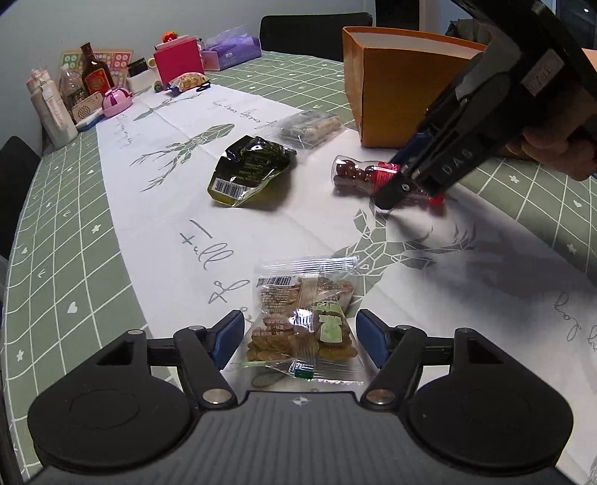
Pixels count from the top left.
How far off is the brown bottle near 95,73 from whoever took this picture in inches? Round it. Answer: Roughly 22 inches.
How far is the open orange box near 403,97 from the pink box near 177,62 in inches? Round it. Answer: Roughly 24 inches.
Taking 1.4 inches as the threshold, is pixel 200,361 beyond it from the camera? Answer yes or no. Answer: Yes.
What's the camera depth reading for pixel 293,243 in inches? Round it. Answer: Roughly 8 inches.
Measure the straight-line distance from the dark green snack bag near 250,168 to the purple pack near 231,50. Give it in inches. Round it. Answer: Roughly 24 inches.
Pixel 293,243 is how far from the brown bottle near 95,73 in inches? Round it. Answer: Roughly 36 inches.
